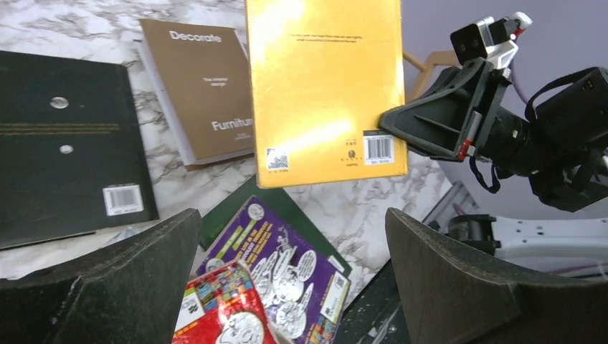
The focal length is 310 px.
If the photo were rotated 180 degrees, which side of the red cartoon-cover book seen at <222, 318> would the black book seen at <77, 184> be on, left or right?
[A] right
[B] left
A

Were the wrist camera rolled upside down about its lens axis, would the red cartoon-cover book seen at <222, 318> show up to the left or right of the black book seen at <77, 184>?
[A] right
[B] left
B

